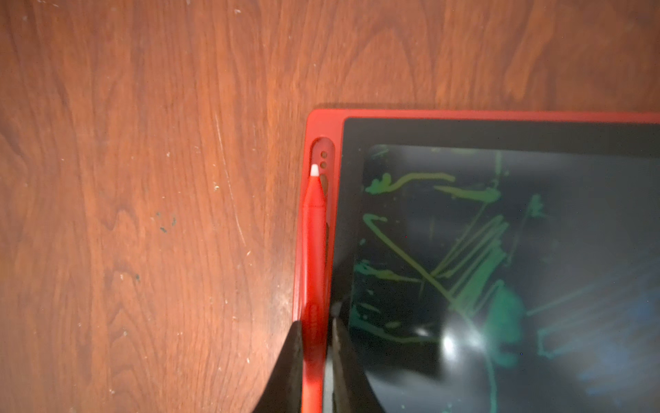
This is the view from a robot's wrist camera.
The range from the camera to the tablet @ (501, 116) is seventy-eight millimetres.
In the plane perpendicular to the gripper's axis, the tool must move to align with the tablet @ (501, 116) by sixty-one millimetres to the right and seventy-eight millimetres up.
